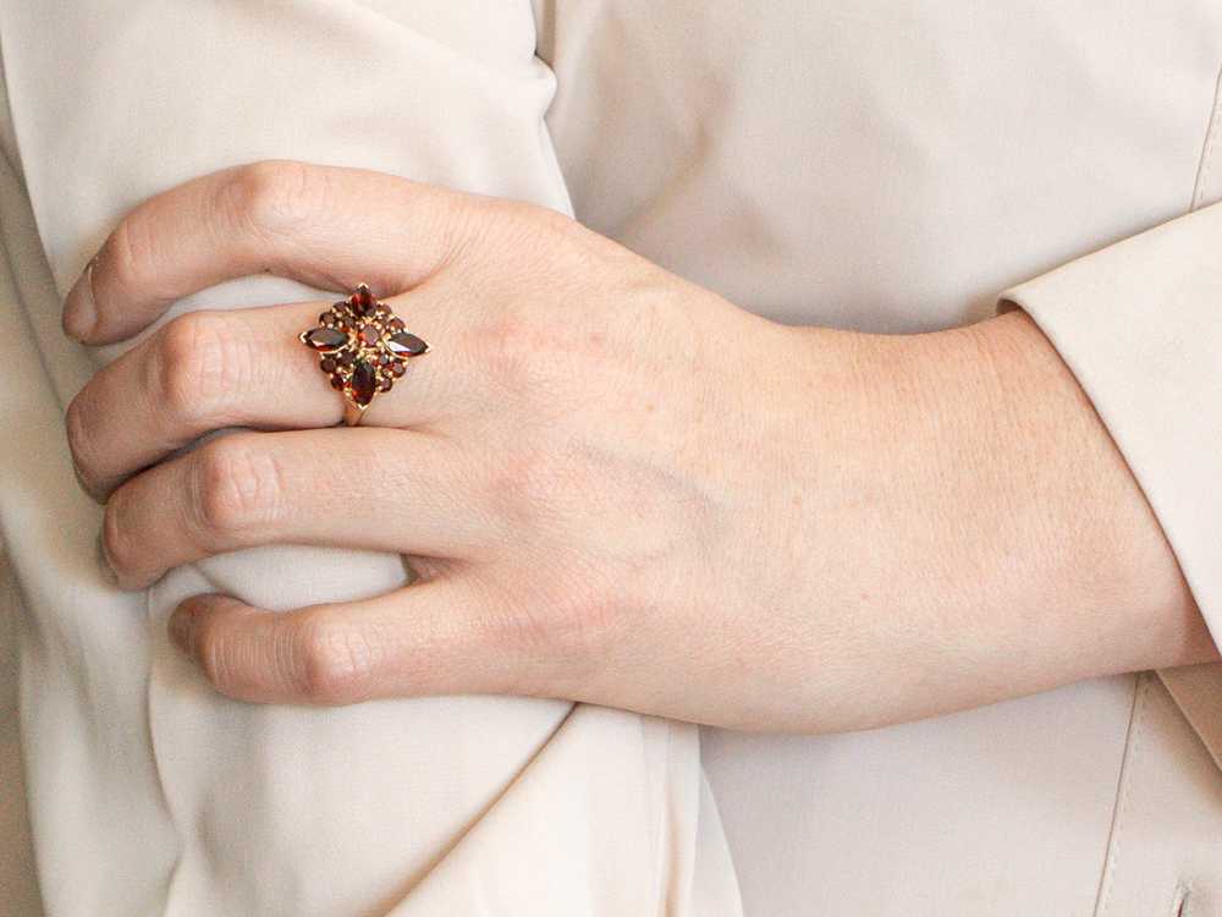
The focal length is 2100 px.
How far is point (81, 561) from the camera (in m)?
0.359
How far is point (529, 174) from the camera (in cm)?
36.5
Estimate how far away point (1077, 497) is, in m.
0.343
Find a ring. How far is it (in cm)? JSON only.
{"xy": [362, 349], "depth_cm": 31.7}
